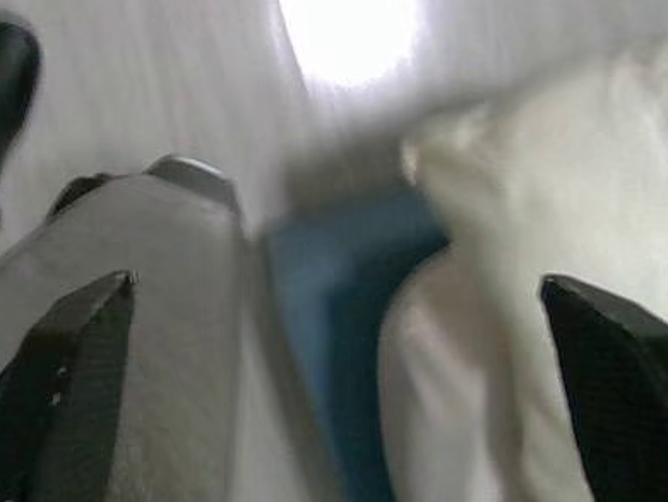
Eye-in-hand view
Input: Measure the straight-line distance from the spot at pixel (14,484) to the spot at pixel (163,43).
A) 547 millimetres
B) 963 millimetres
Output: A
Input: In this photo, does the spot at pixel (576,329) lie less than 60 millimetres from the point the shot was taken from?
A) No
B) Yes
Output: A
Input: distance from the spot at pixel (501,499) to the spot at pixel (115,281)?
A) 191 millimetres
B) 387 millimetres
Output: A
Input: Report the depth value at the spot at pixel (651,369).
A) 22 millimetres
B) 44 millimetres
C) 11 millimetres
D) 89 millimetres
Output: D
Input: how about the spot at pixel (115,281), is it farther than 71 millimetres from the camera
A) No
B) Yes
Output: B
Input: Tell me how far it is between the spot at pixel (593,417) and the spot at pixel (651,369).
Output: 17 millimetres
